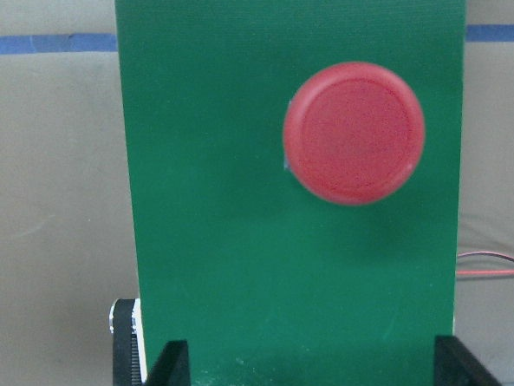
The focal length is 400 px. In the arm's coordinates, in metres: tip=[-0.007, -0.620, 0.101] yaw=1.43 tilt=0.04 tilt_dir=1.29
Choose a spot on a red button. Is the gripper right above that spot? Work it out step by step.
Red button: pixel (353, 129)
Where the gripper would land: (300, 313)
Error right in the image ≈ 0.021 m
Error up in the image ≈ 0.085 m
Image right, in the arm's axes = (cos(yaw), sin(yaw)) = (cos(1.43), sin(1.43)) = (0.140, 0.990)
Image up, in the arm's axes = (-sin(yaw), cos(yaw)) = (-0.990, 0.140)
Move = error right × image right + error up × image up = 0.021 × (0.140, 0.990) + 0.085 × (-0.990, 0.140) = (-0.081, 0.033) m
New position = tip + move = (-0.007, -0.620) + (-0.081, 0.033) = (-0.088, -0.587) m
Distance to move = √((-0.081)² + 0.033²) = 0.087 m
Lined up (within 0.02 m)? 0.087 ≥ 0.02, so no
